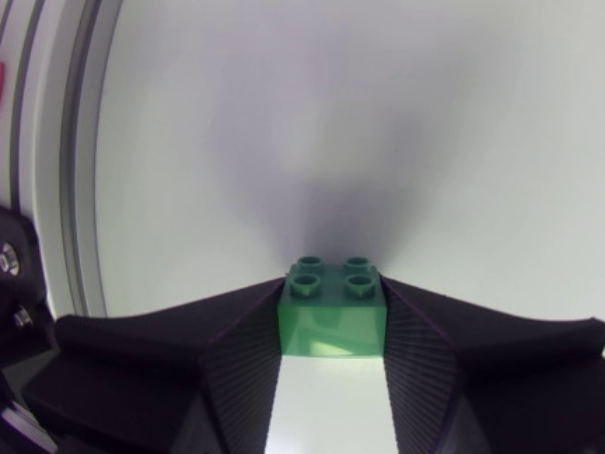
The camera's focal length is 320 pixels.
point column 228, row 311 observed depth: 6.5 cm
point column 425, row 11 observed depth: 9.3 cm
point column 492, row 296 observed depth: 11.7 cm
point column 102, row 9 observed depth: 9.8 cm
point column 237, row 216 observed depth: 12.4 cm
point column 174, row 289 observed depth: 13.7 cm
